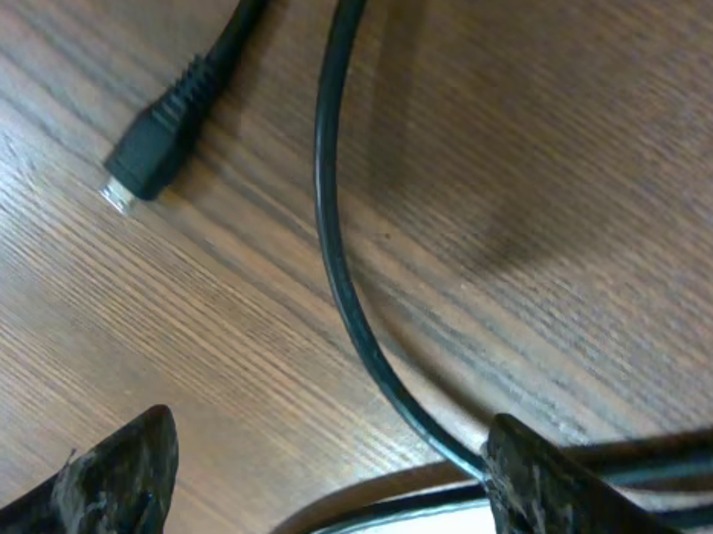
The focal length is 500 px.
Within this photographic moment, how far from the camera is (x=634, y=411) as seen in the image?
0.433ft

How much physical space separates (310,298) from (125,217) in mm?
59

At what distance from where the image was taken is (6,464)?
0.16m

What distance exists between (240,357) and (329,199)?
5.5 cm

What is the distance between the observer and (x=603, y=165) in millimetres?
123

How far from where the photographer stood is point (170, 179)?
0.13 metres

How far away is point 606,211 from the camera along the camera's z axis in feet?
0.41

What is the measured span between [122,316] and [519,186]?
4.68 inches

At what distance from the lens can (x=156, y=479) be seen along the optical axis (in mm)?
81

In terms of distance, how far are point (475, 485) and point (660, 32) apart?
0.12 metres

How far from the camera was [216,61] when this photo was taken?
12.5 centimetres

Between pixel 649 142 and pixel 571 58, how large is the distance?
0.03 metres

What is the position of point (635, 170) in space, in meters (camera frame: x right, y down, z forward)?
(0.067, -0.023, 0.122)

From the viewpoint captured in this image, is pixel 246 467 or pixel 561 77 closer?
pixel 561 77

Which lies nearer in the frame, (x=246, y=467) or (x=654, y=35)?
(x=654, y=35)

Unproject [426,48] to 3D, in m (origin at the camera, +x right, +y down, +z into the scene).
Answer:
(0.017, -0.054, 0.122)

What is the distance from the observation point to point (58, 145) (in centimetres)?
14.0

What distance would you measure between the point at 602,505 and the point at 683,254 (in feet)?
0.28

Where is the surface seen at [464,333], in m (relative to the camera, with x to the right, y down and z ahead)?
(0.029, 0.018, 0.134)

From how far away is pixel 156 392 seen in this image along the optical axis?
0.493ft
